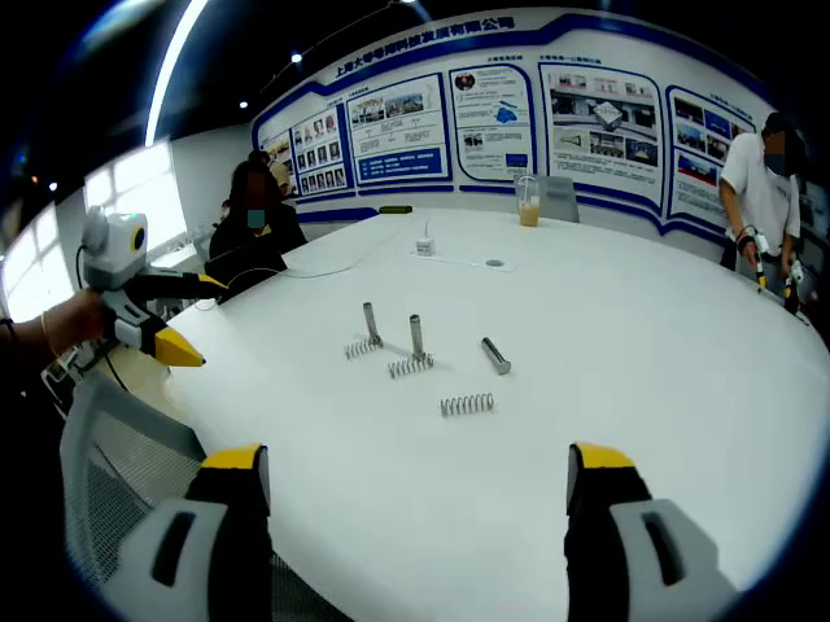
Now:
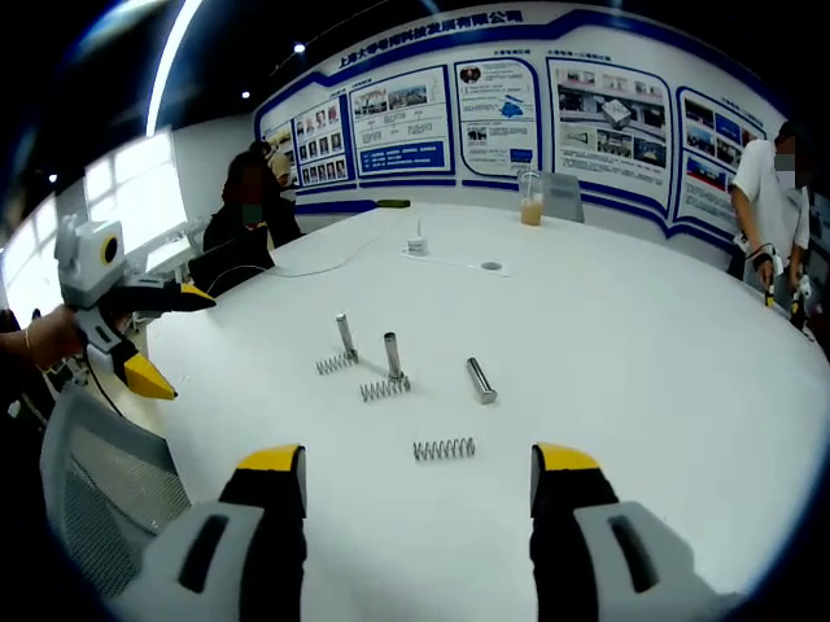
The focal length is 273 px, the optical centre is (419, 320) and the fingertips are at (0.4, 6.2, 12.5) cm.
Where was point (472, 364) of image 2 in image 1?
[486, 343]
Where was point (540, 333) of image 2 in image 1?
[543, 318]
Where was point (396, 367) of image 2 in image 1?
[419, 347]
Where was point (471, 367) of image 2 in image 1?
[486, 345]
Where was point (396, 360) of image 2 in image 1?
[419, 341]
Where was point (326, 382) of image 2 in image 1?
[352, 365]
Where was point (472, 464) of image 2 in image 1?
[494, 423]
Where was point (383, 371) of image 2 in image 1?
[406, 352]
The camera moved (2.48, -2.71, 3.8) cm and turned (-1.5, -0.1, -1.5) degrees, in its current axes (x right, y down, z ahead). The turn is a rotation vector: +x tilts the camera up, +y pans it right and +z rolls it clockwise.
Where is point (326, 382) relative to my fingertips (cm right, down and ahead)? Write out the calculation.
Match in image 1: (352, 365)
Lens distortion: too large to triangulate
Depth by eye ~ 29.5 cm
Right of the camera ~ -10.7 cm
Down from the camera ~ 7.2 cm
From the fingertips = (right, down, depth) - fingertips = (-10.7, 7.2, 29.5) - (0.4, 6.2, 12.5) = (-11.1, 1.0, 17.0) cm
Between the fingers? no
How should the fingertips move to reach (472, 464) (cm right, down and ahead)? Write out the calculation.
Match in image 1: (494, 423)
Lens distortion: too large to triangulate
Depth by eye ~ 20.3 cm
Right of the camera ~ 4.4 cm
Down from the camera ~ 12.1 cm
From the fingertips = (right, down, depth) - fingertips = (4.4, 12.1, 20.3) - (0.4, 6.2, 12.5) = (4.0, 5.9, 7.8) cm
Between the fingers? no
